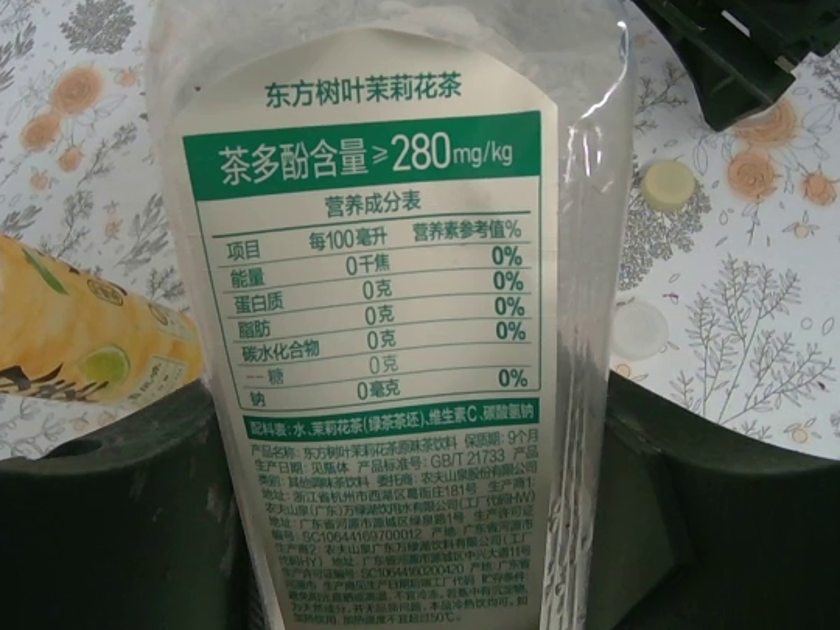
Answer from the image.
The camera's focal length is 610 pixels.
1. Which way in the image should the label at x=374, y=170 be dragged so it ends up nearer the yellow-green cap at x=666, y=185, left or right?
right
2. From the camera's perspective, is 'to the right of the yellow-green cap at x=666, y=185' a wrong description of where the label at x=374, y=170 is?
yes
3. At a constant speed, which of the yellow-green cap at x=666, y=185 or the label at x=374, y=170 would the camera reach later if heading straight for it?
the yellow-green cap
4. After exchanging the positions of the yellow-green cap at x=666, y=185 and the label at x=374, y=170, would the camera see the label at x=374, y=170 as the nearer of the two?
no
